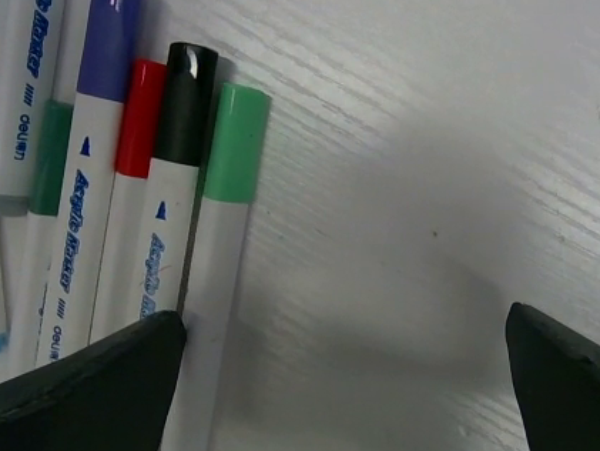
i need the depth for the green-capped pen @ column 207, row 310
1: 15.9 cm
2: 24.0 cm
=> 1
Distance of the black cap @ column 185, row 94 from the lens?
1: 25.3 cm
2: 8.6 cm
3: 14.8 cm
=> 3
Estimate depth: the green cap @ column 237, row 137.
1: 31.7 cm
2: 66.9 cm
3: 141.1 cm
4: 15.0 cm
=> 4
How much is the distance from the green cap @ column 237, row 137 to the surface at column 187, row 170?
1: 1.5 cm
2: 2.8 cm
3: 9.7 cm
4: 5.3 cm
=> 1
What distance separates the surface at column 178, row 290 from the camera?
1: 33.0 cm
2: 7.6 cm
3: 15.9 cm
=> 3
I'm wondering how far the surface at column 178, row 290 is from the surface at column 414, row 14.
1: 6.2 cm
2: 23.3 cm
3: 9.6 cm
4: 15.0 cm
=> 3
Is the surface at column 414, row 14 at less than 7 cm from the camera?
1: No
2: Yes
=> 1
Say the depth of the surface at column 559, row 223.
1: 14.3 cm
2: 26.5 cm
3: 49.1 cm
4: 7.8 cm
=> 1
